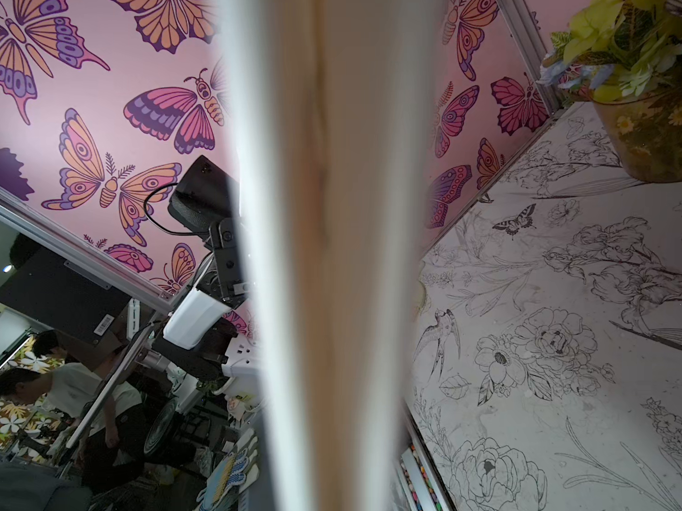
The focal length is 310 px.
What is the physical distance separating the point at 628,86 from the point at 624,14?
0.084 m

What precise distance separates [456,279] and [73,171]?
834 millimetres

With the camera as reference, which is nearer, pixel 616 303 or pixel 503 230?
pixel 616 303

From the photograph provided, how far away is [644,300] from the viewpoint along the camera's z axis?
42.3cm

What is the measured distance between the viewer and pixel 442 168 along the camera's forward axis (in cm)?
80.1

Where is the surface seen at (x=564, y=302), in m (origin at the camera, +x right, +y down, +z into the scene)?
(0.358, 0.070, 0.495)

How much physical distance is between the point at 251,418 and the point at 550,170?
1.010 metres

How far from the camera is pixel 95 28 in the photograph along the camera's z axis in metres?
0.553

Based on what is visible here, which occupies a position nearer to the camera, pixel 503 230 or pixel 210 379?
pixel 210 379

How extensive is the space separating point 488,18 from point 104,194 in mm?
919

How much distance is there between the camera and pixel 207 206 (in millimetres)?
290

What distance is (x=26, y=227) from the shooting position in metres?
0.623

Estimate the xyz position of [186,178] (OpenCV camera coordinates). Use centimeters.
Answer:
(-14.2, -6.6, 28.1)

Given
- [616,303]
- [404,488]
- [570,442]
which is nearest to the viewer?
[570,442]

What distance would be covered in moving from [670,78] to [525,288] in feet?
1.068

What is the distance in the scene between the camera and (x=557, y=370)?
17.72 inches

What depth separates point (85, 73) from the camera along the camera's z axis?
573mm

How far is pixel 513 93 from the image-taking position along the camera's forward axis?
770mm

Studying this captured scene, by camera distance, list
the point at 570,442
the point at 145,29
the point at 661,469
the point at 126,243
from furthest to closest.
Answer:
1. the point at 126,243
2. the point at 145,29
3. the point at 570,442
4. the point at 661,469

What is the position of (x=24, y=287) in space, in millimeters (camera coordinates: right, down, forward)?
(-736, 70, 706)

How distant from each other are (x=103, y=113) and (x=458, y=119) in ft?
2.548

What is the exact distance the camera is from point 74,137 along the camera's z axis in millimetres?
604

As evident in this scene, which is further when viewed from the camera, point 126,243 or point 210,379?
point 126,243
